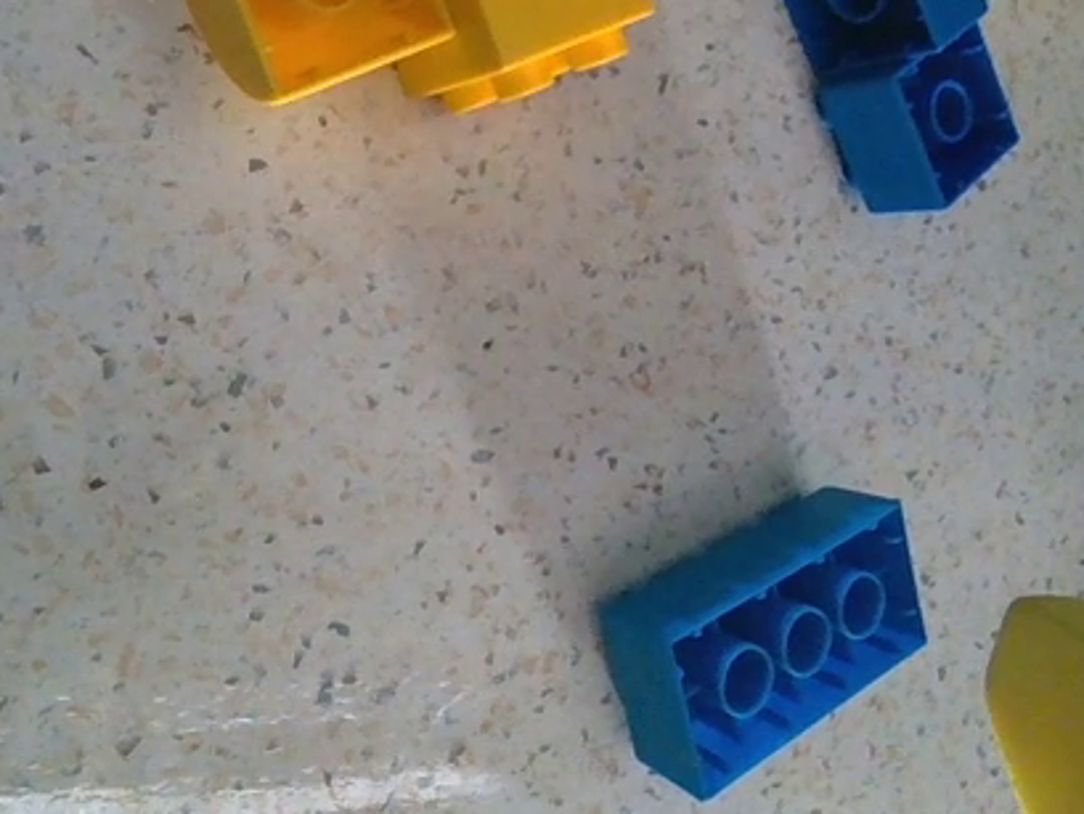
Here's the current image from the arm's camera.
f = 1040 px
Query: From where this photo was taken, how far away is the lone blue lego at (772, 635)?
Result: 0.194 m
Query: What's the biggest dimension of the lone blue lego at (772, 635)?
Result: 0.067 m
